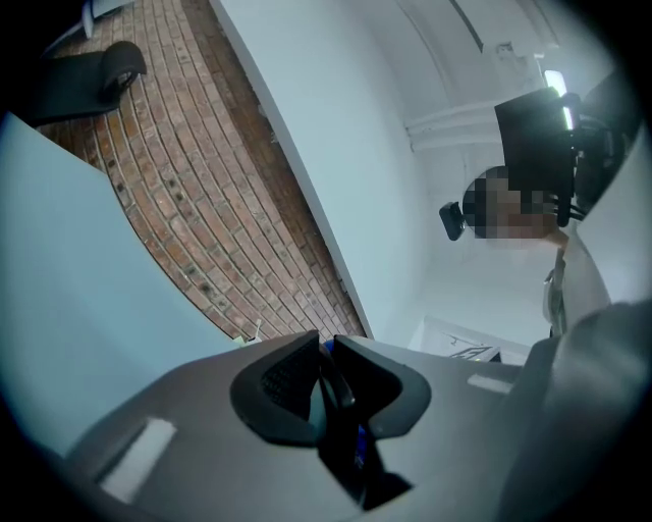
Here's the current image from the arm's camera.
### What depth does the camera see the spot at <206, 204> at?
479 millimetres.

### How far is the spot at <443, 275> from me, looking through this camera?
1832 millimetres.

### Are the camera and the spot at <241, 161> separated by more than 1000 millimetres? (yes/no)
No.

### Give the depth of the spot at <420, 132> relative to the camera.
1098 millimetres.

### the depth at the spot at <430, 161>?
1330 millimetres.

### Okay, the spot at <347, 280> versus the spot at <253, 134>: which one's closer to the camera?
The spot at <253, 134>.

